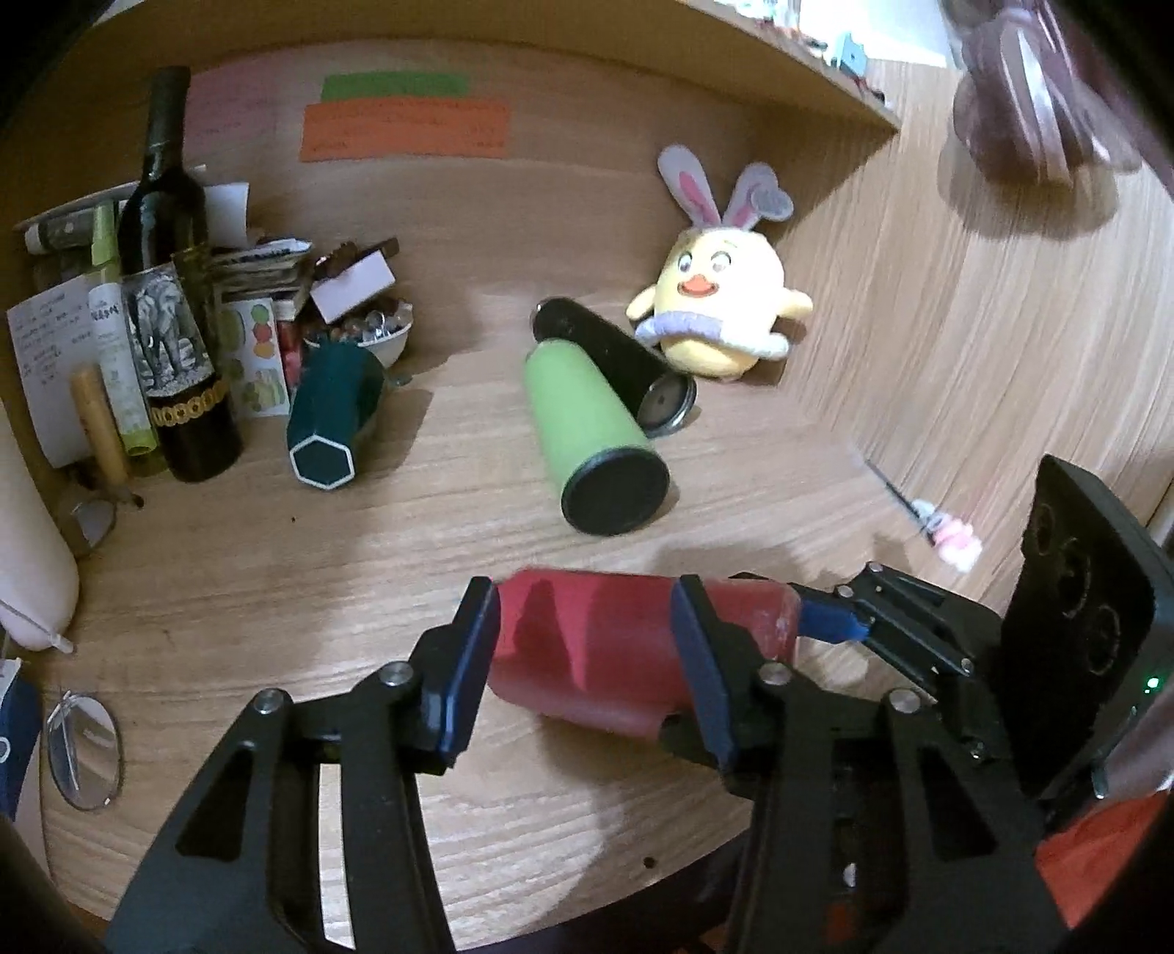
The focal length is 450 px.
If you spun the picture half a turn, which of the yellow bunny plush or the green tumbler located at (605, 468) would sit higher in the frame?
The green tumbler.
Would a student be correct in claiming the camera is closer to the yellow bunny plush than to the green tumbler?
No.
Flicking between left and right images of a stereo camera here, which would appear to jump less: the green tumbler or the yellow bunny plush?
The yellow bunny plush.
